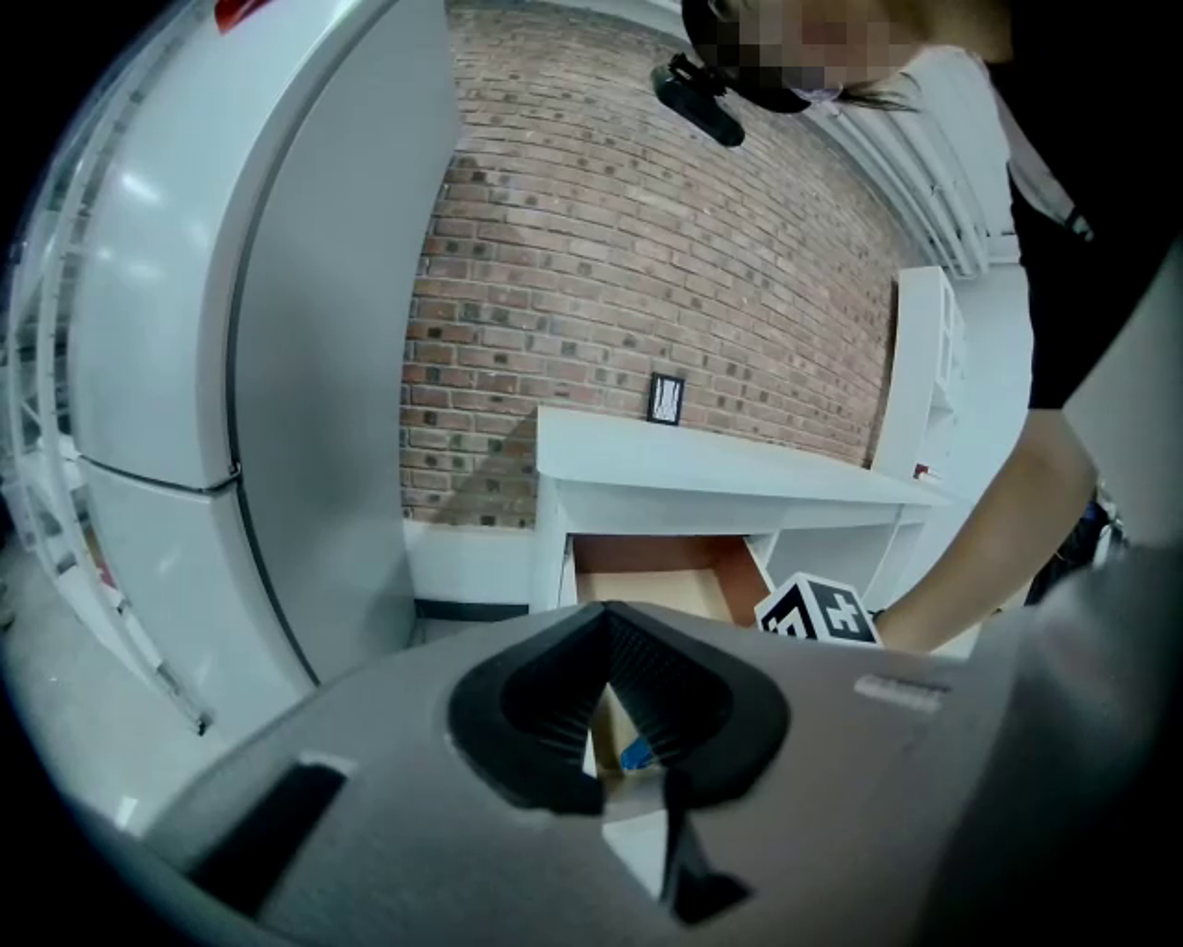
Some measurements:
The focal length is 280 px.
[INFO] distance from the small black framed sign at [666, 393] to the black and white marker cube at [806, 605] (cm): 76.0
